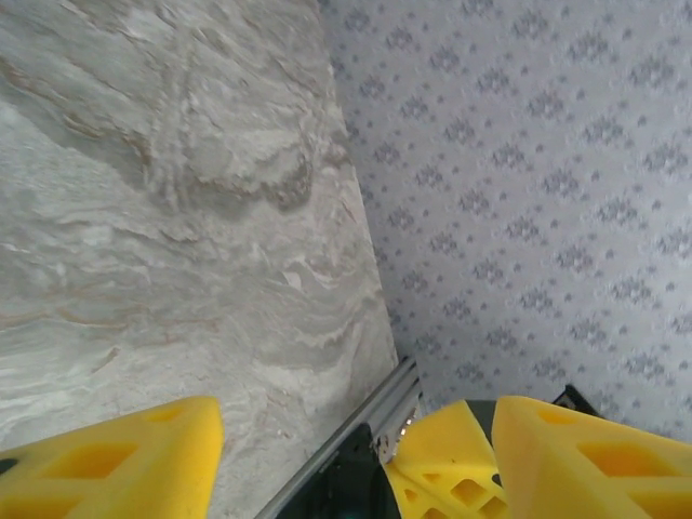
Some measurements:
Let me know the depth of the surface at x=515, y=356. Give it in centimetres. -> 70 centimetres
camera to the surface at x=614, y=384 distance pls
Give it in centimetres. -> 64 centimetres
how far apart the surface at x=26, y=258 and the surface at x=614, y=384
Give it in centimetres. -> 74 centimetres
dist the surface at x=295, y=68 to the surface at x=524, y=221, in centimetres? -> 41 centimetres
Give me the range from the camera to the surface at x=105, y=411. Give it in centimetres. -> 30 centimetres
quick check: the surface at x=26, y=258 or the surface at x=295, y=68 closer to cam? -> the surface at x=26, y=258
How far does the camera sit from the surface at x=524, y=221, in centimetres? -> 66 centimetres
